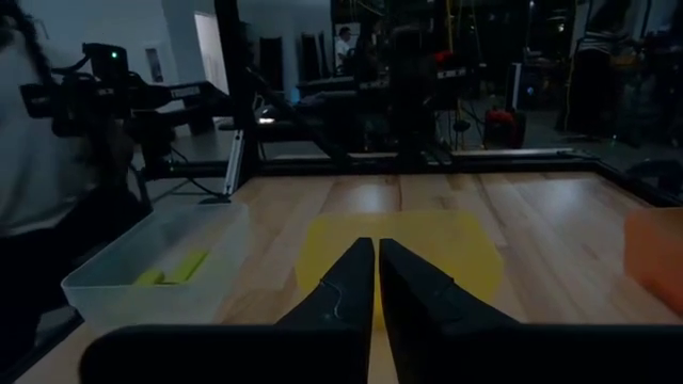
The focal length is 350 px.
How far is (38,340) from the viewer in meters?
0.334

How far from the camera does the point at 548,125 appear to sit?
4569mm

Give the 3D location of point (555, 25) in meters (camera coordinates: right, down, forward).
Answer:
(2.522, -2.011, 4.084)

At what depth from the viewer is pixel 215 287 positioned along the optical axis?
0.359 meters

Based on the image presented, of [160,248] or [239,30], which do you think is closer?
[160,248]

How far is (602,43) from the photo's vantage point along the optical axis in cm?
389.7

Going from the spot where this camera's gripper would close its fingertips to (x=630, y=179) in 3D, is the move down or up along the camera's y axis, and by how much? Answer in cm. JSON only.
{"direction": "up", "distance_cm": 4.3}

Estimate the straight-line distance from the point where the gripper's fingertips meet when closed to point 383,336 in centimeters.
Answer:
23.5

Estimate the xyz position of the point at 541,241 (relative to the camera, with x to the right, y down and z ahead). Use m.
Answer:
(0.259, 0.063, 0.451)

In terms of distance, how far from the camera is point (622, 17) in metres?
3.777

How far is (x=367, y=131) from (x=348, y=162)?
305mm

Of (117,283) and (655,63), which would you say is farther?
(655,63)

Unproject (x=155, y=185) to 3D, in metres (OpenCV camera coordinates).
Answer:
(-0.426, -0.020, 0.779)

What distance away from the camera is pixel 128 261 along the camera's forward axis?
401 mm

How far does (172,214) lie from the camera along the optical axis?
0.474 m

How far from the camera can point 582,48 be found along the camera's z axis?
399.5 cm

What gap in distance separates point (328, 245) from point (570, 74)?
15.856ft

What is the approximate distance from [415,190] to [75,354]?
1.738 ft

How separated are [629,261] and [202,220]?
0.523 meters

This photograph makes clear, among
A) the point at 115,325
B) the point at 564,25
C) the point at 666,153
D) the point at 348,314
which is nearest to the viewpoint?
the point at 348,314

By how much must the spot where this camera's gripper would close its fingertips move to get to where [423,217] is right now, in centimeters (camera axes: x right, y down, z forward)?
(7.9, 0.8, 28.4)

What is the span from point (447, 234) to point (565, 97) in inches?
187.90

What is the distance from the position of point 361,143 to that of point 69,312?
0.818m

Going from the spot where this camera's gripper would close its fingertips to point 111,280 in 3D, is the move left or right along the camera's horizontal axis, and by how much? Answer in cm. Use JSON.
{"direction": "left", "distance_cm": 26.0}

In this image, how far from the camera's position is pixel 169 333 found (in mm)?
35

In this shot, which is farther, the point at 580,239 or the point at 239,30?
the point at 239,30

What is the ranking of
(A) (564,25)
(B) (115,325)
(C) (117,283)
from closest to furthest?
(B) (115,325), (C) (117,283), (A) (564,25)
